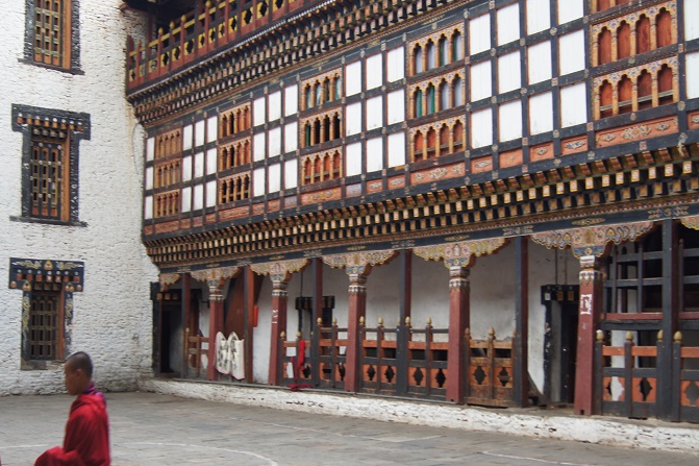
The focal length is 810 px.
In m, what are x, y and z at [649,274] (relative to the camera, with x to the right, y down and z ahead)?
(4.73, 0.66, 12.76)

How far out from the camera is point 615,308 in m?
11.5

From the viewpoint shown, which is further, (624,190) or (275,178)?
(275,178)

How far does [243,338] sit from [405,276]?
6.21 metres

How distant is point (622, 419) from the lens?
35.3 ft

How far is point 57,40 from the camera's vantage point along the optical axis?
2176 centimetres

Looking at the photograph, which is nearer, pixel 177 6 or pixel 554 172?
pixel 554 172

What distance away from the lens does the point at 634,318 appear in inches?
438

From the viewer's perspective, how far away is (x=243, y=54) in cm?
1848

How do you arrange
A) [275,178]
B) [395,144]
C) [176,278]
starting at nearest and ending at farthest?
[395,144], [275,178], [176,278]

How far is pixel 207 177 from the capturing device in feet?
65.7

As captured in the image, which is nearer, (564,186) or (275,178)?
(564,186)

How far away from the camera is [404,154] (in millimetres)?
14488

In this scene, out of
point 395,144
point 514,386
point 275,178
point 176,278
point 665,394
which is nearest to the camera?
point 665,394

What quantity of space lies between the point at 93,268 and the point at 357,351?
9435mm

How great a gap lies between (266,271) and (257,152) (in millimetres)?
2673

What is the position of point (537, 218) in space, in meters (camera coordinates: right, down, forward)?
(2.88, -0.22, 12.49)

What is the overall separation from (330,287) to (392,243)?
174 inches

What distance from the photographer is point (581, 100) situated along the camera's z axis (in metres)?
11.7

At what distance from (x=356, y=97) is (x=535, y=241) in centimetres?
498

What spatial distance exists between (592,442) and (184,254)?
13068 mm

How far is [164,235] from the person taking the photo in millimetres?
21585

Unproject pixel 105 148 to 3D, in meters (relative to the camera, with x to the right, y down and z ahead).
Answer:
(-6.55, -2.26, 22.12)
